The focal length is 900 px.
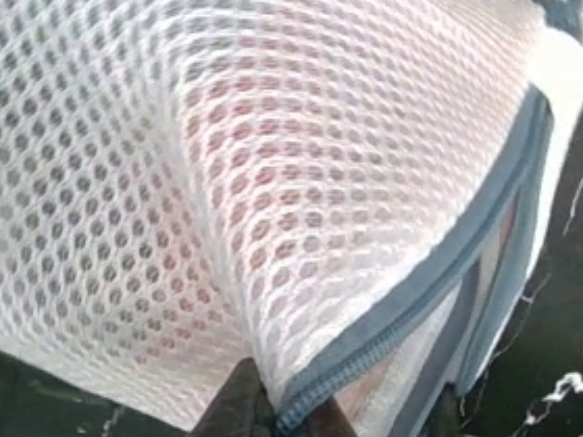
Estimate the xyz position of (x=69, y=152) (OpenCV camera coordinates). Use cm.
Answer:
(-3.4, -1.0, 13.9)

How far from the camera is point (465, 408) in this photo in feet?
1.579

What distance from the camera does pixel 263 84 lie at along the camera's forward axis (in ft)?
0.436

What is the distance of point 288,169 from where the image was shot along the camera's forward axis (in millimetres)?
128

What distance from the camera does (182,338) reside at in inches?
5.54

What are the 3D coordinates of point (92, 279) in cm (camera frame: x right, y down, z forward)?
(-3.1, 1.0, 14.2)

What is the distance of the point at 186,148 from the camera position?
0.435ft

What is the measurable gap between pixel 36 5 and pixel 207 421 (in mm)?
69

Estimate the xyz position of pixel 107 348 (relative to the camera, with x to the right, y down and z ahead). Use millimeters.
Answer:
(-30, 22, 147)

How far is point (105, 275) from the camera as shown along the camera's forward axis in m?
0.141

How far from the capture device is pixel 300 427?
0.372ft

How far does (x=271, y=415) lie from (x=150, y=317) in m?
0.031

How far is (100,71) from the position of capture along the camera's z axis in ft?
0.449

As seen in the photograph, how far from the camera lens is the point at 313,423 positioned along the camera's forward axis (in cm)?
11.4
